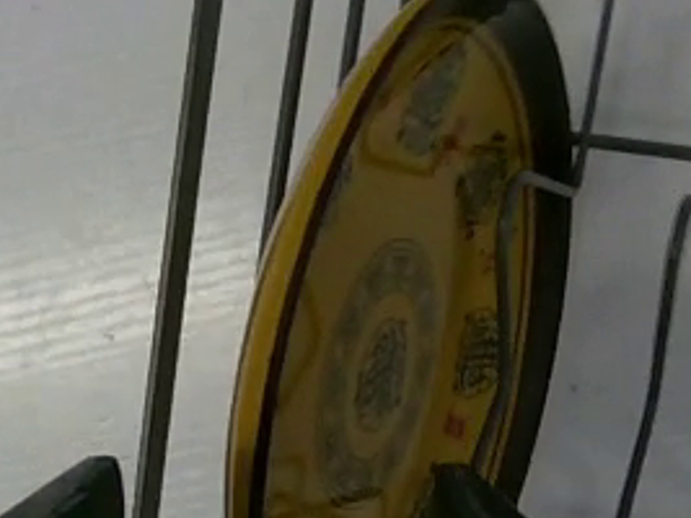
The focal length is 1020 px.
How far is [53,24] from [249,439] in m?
0.192

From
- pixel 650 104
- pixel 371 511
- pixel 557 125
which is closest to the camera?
pixel 371 511

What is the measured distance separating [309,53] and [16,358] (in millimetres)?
119

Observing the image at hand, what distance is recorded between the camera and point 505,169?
20.6 centimetres

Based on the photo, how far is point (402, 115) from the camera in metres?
0.166

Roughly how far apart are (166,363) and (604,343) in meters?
0.118

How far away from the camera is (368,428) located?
17.6cm

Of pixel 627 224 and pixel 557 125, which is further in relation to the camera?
pixel 627 224

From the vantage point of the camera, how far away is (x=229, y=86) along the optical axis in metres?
0.277

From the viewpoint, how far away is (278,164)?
0.273 metres

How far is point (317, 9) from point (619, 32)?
77 mm

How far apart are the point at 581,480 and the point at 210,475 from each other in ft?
0.330

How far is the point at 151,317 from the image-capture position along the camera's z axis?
28.2 centimetres

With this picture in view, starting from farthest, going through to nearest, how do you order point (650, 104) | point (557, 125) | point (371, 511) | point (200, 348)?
point (200, 348)
point (650, 104)
point (557, 125)
point (371, 511)

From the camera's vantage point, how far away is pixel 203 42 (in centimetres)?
27.8

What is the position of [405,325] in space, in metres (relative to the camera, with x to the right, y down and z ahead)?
(0.011, 0.012, 0.182)

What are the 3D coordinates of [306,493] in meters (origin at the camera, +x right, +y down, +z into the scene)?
(-0.006, 0.036, 0.155)

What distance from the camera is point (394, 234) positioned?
0.171 m

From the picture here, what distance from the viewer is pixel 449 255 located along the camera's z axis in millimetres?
194

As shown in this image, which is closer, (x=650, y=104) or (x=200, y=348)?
(x=650, y=104)

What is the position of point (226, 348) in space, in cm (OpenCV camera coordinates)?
(-3.3, 2.5, 27.8)

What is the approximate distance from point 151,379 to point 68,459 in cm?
3.5

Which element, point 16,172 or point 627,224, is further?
point 16,172
